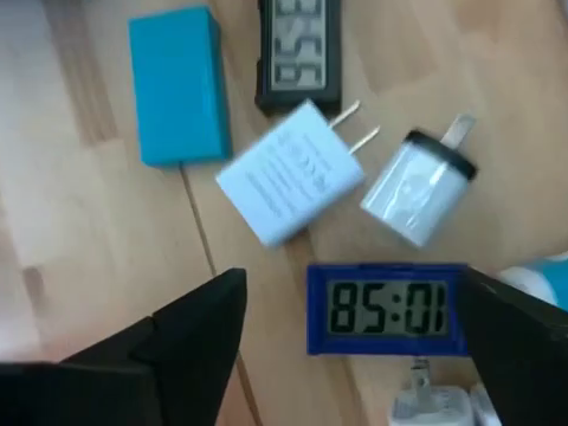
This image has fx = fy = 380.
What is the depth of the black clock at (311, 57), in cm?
15.0
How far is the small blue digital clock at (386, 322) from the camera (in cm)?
13.9
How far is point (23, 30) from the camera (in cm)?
17.7
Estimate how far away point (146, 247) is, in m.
0.167
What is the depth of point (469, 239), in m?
0.155
